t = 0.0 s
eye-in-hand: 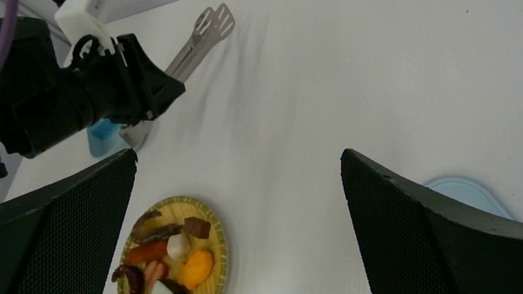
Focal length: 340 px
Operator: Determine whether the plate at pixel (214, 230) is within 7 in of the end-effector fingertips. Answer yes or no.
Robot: No
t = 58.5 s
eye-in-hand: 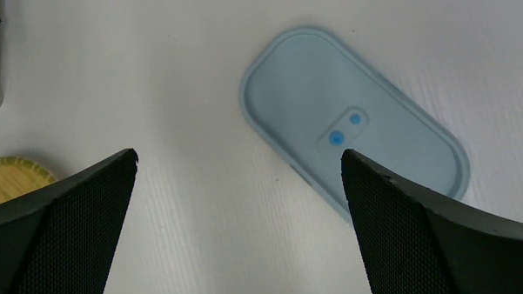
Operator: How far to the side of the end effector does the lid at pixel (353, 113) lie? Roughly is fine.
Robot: Right by 4 in
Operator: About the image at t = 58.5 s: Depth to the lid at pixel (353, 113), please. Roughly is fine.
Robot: Approx. 11 in
